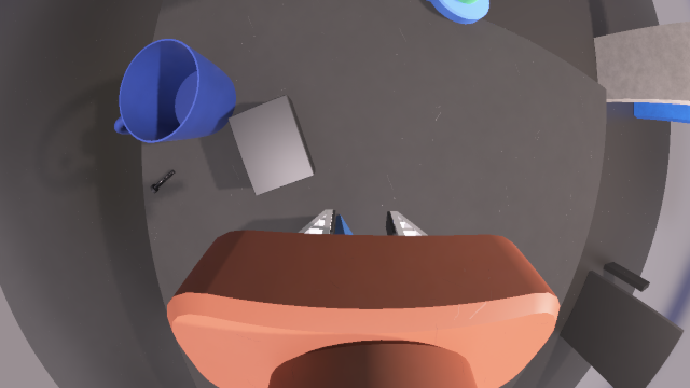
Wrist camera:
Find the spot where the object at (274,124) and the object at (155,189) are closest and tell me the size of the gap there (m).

around 0.107 m

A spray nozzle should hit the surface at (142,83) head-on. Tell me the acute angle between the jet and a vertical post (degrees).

around 89 degrees

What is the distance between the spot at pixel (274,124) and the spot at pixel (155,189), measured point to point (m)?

around 0.191 m

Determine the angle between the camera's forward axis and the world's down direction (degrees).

around 14 degrees

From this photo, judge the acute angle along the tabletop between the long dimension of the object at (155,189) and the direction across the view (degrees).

around 30 degrees

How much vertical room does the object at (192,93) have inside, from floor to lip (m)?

around 0.099 m

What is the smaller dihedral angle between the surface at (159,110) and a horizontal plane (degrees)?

around 88 degrees

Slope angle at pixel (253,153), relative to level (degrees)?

around 0 degrees

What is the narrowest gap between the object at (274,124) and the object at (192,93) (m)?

around 0.012 m

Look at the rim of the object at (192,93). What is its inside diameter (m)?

around 0.087 m

